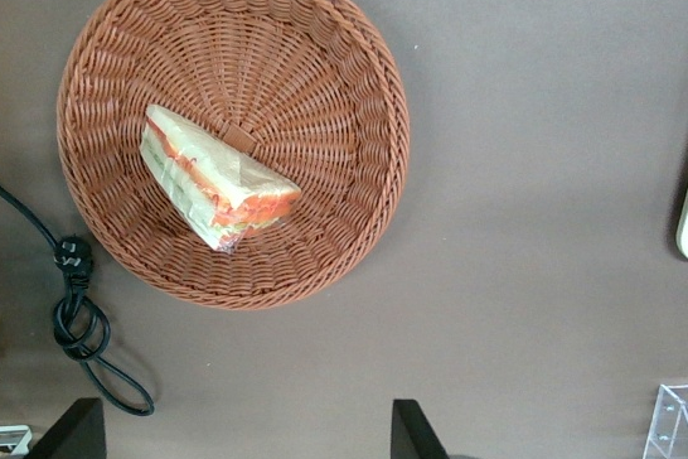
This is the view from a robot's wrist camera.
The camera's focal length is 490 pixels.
Please indicate whether the sandwich is to the right or left of the gripper jaws in the image. left
What horizontal direction, left or right, takes the basket near (321, 56) to the sandwich in this picture? left
If the robot picked up the basket near (321, 56) and carried it over to the sandwich, would it move up or down in the image? down
